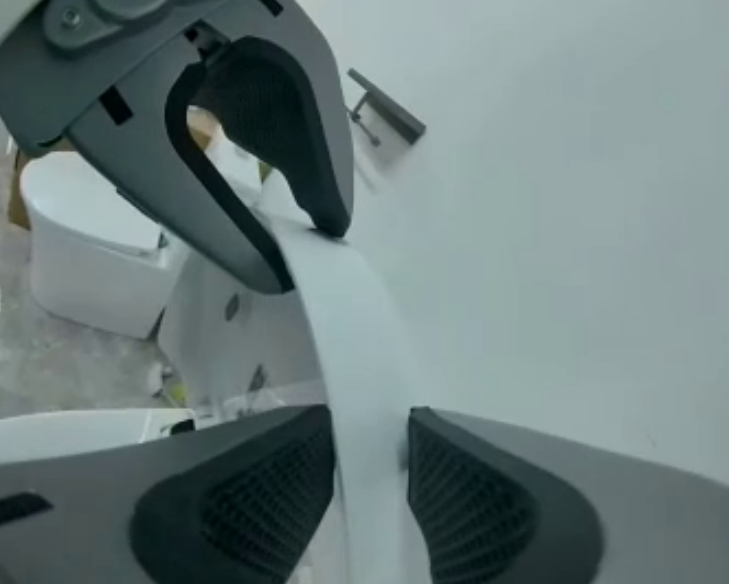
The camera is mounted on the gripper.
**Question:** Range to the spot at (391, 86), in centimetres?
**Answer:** Roughly 74.5 centimetres.

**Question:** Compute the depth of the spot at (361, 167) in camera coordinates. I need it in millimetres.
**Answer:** Looks like 743 millimetres.

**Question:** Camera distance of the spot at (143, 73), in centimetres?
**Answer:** Around 7.0 centimetres.

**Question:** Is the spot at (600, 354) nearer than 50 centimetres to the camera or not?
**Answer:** Yes

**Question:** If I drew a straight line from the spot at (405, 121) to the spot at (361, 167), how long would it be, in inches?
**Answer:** 7.2 inches

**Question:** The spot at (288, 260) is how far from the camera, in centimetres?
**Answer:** Somewhere near 11.8 centimetres.

